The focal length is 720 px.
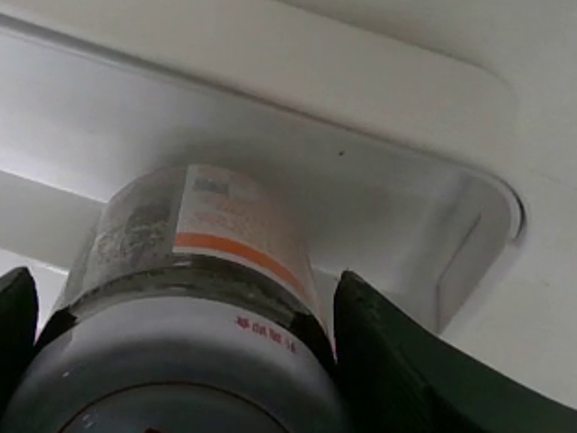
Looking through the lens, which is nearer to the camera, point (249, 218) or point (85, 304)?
point (85, 304)

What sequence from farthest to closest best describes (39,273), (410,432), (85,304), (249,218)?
(39,273) > (249,218) > (85,304) > (410,432)

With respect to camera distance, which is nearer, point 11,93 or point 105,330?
point 105,330

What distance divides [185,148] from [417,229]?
73 mm

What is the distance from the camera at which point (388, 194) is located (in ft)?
0.700

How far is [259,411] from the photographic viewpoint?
0.109 m

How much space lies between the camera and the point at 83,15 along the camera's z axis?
159mm

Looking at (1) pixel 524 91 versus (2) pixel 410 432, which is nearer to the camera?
(2) pixel 410 432

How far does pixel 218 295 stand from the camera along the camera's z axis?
0.388 ft

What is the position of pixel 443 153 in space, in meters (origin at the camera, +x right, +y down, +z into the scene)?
(0.034, -0.014, 0.165)

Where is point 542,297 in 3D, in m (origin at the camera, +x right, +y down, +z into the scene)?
(0.080, 0.026, 0.238)

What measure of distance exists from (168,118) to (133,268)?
8.7cm

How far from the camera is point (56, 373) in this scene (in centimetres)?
10.5

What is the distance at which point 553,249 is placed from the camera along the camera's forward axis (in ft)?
0.737

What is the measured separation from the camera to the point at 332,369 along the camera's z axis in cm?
12.4

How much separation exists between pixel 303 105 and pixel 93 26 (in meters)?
0.050

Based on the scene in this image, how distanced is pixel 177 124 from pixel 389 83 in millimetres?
65

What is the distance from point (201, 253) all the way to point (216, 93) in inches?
1.72

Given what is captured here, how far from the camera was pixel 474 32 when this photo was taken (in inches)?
7.20

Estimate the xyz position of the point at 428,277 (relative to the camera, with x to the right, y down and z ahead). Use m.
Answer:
(0.042, 0.019, 0.227)

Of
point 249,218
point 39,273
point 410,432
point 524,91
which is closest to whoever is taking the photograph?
point 410,432

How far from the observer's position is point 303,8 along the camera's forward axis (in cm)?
18.6

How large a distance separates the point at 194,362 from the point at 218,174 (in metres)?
0.083
